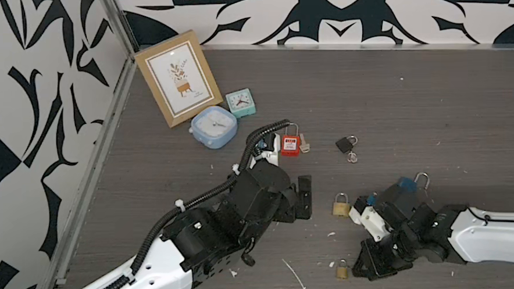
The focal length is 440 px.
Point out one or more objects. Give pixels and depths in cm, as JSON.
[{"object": "small black padlock", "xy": [345, 144], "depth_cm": 103.4}, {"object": "wooden picture frame", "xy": [181, 81], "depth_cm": 104.7}, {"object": "blue square alarm clock", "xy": [211, 127], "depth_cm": 102.7}, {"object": "green square alarm clock", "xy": [241, 103], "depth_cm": 109.3}]
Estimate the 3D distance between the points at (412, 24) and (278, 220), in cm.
74.2
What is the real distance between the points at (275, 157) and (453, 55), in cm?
74.7
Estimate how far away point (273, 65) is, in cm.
126.4
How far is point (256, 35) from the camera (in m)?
1.261
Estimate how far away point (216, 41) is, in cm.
127.5
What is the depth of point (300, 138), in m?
1.045
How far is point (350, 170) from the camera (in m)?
0.995
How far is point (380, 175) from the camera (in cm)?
98.9
